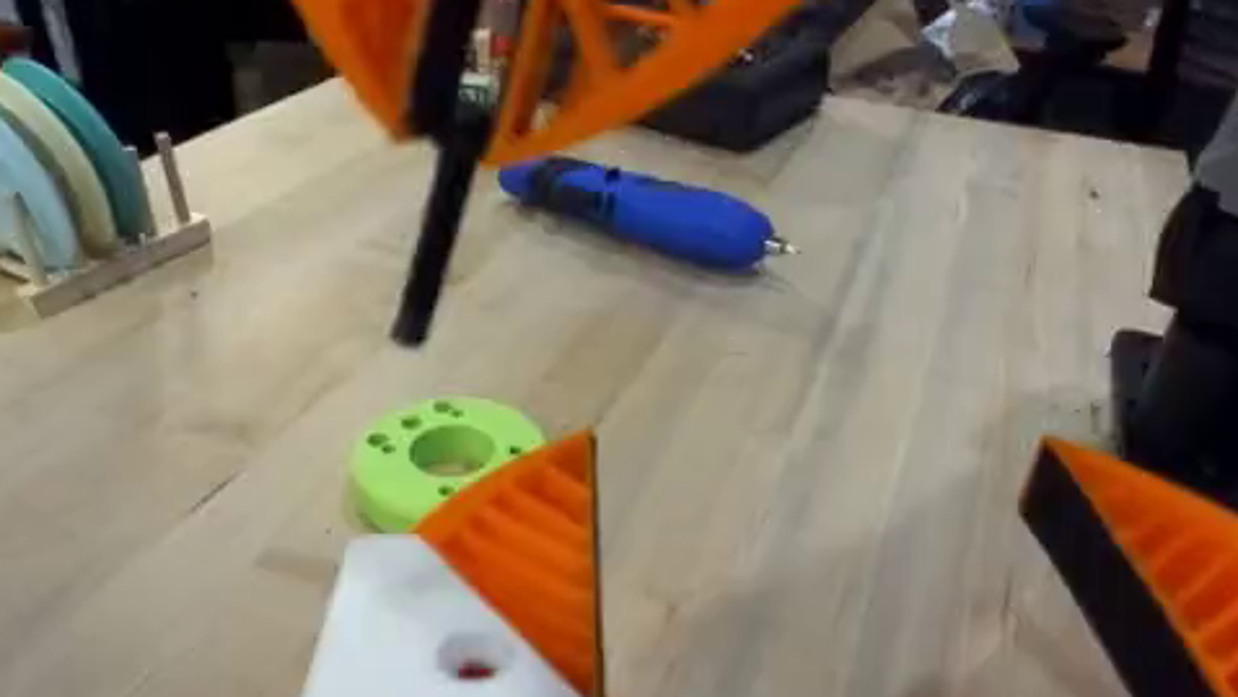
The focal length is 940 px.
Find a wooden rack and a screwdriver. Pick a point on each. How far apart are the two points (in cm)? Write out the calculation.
Wooden rack: pixel (123, 268), depth ≈ 57.3 cm
Screwdriver: pixel (630, 211), depth ≈ 62.2 cm
Offset across the image ≈ 31.3 cm
Depth offset = 62.2 − 57.3 = 4.9 cm
Straight-line distance = √(offset across the image² + depth offset²) = √(31.3² + 4.9²) = 31.7 cm
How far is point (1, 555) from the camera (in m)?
0.388
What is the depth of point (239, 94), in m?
2.594
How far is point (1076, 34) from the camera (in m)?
1.702
